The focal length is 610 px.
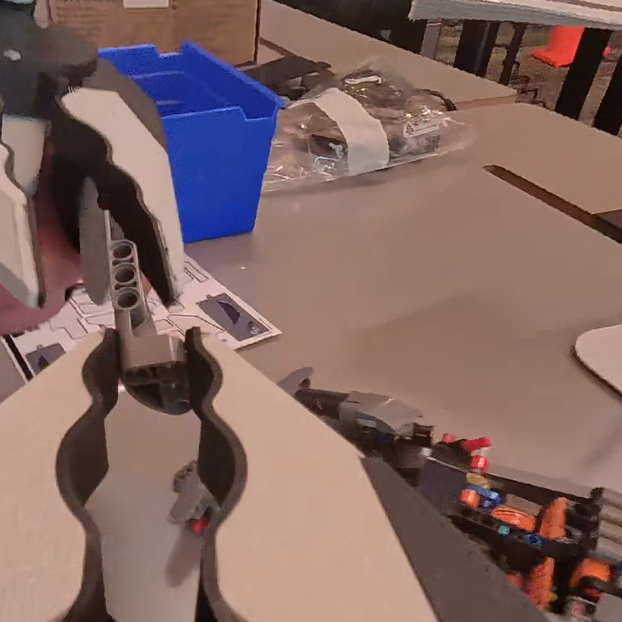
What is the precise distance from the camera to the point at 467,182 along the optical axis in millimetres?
643

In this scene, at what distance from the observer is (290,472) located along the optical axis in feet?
0.298

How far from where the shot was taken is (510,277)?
496 millimetres

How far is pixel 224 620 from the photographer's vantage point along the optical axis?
6.6cm

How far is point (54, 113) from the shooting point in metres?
0.201

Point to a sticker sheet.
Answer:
[213, 320]
